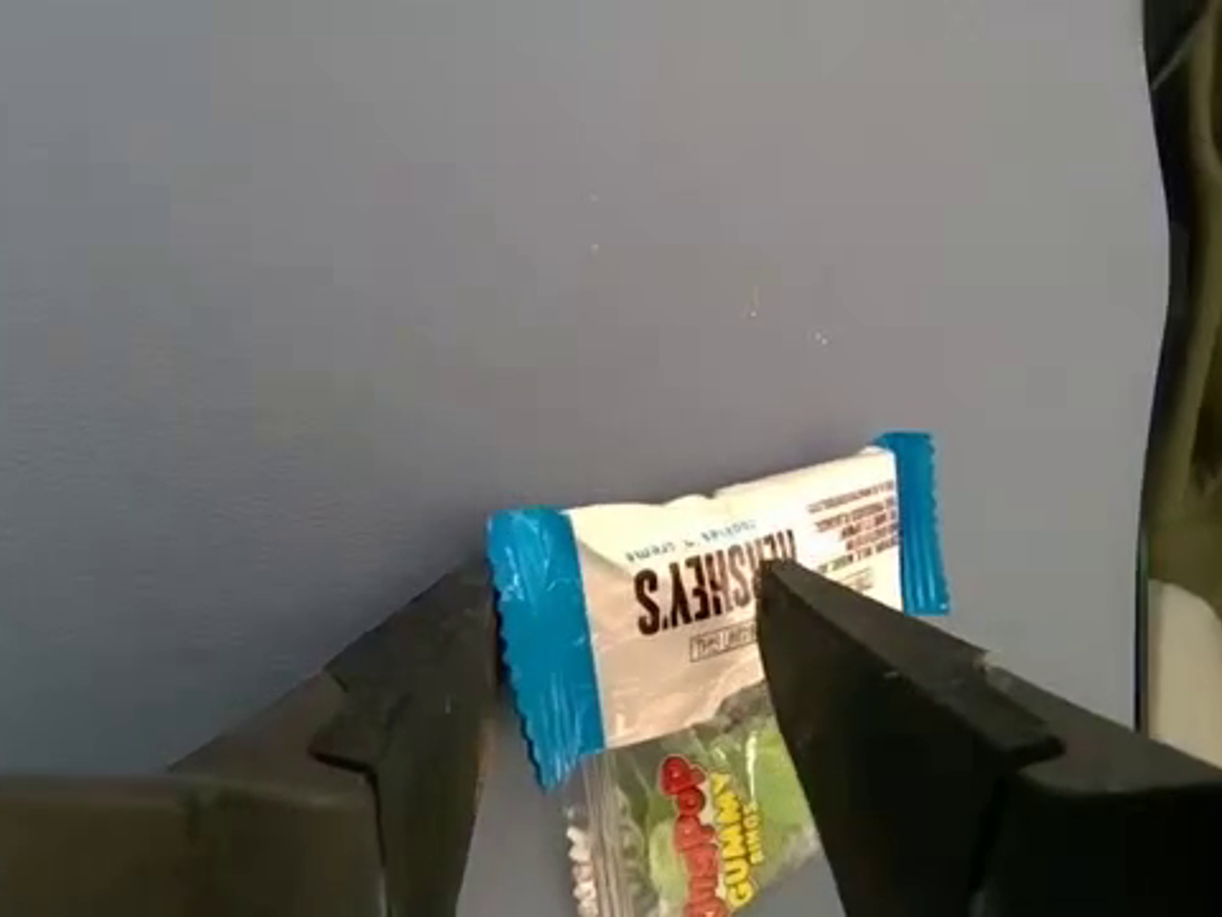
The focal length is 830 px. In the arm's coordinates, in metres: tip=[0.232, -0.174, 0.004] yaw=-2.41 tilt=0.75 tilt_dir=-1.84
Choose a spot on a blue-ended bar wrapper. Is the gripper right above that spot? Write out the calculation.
Blue-ended bar wrapper: pixel (724, 599)
Going straight down, the gripper lands at: (620, 610)
Error right in the picture ~ 0.013 m
Error up in the picture ~ 0.001 m
Picture right, in the arm's axes = (cos(yaw), sin(yaw)) = (cos(-2.41), sin(-2.41)) = (-0.744, -0.668)
Picture up, in the arm's axes = (-sin(yaw), cos(yaw)) = (0.668, -0.744)
Move = error right * picture right + error up * picture up = 0.013 * (-0.744, -0.668) + 0.001 * (0.668, -0.744) = (-0.009, -0.009) m
New position = tip + move = (0.232, -0.174) + (-0.009, -0.009) = (0.223, -0.183) m
Length of the move = sqrt((-0.009)**2 + (-0.009)**2) = 0.013 m
Lined up (within 0.02 m)? 0.013 < 0.02, so yes
